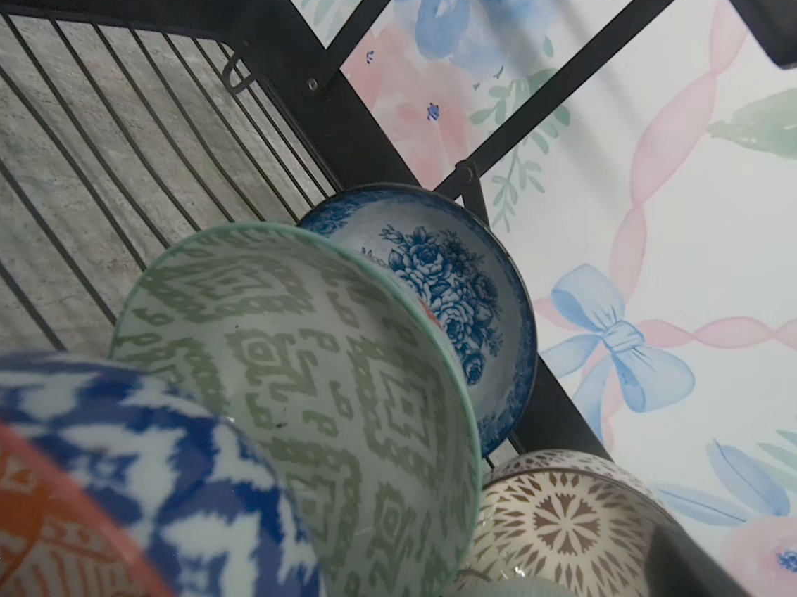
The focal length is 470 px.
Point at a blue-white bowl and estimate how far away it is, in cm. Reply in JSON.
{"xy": [410, 230], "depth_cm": 22.0}
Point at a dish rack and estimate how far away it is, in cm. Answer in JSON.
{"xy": [77, 93], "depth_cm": 22.2}
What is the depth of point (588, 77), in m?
0.222
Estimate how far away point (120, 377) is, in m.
0.078
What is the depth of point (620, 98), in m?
0.348
